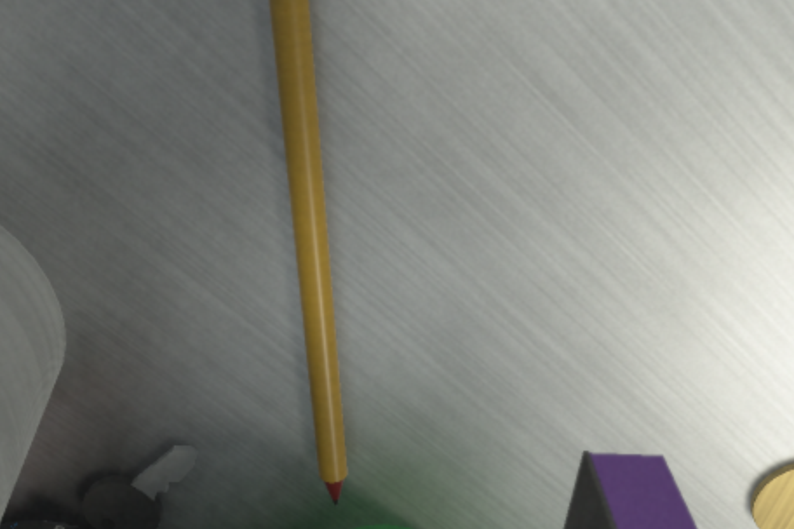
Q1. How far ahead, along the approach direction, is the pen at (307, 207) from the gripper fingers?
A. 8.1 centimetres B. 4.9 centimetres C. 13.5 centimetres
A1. A

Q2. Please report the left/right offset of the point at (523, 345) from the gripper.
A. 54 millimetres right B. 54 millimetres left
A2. A

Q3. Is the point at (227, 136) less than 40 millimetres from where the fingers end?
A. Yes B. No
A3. B

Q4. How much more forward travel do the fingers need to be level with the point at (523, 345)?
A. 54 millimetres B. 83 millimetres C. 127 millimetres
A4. B

